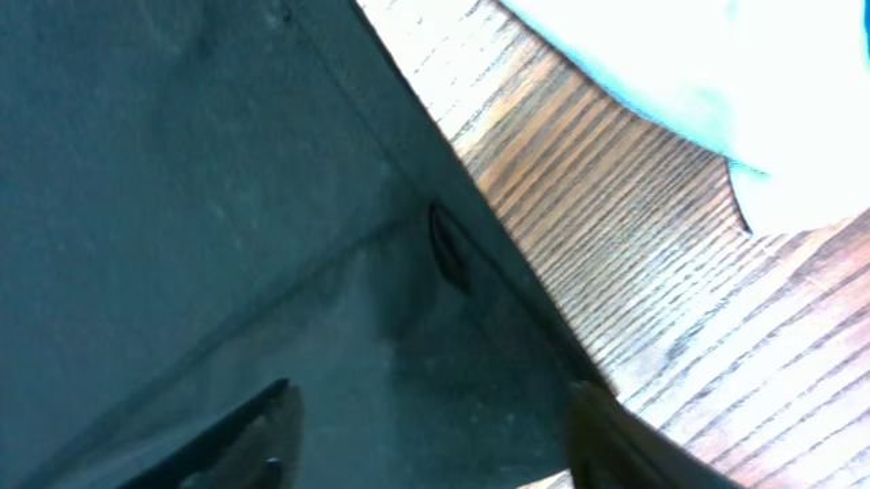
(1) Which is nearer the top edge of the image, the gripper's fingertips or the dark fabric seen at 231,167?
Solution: The dark fabric seen at 231,167.
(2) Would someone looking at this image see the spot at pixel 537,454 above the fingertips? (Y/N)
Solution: N.
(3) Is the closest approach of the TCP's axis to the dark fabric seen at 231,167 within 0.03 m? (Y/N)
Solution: N.
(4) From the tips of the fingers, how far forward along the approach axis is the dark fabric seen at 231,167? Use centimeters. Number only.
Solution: 8.1
